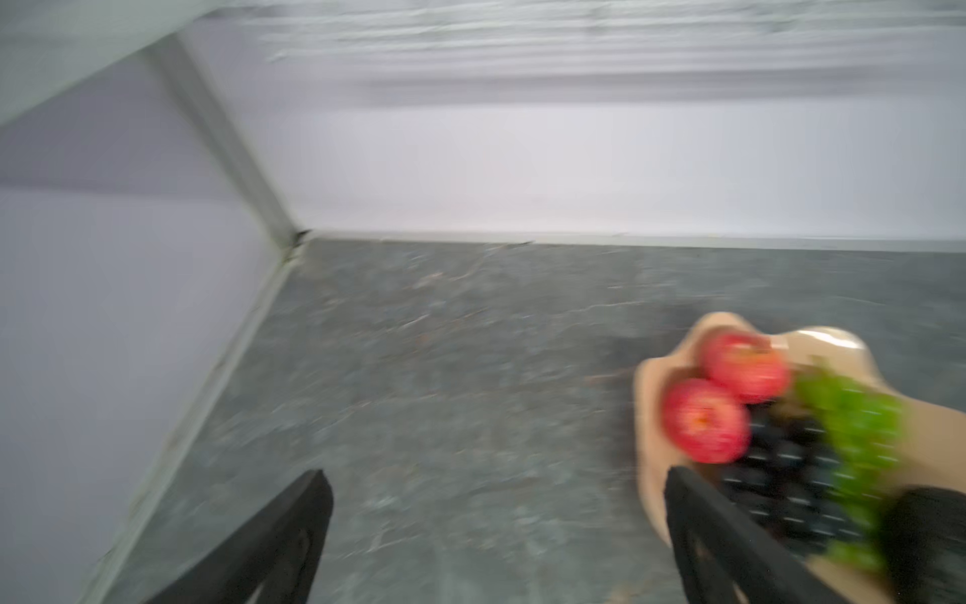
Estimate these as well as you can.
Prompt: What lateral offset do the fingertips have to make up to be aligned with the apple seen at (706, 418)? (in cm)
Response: 16.9 right

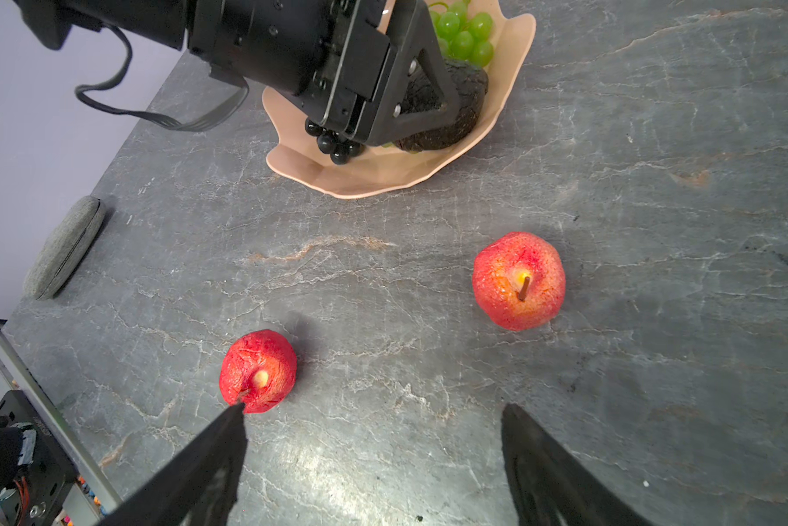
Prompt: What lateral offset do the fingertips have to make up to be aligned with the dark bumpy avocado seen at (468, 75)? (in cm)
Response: 7.5 right

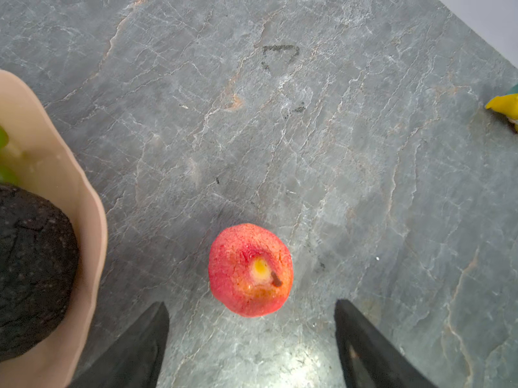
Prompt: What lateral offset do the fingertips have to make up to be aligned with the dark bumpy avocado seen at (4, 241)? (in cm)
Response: 10.5 left

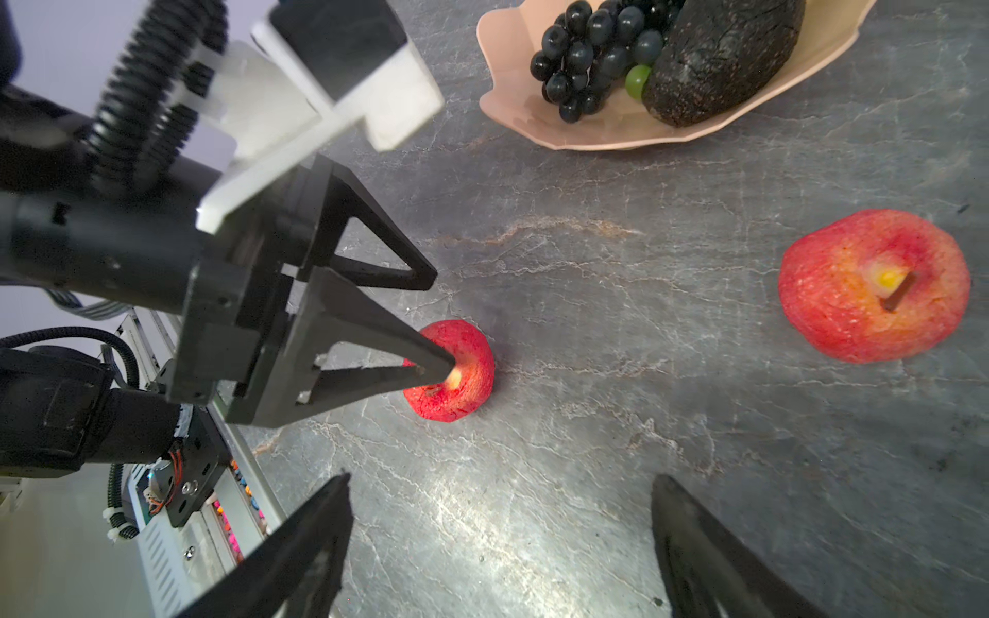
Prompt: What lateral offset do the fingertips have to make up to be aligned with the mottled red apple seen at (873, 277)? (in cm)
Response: 14.5 right

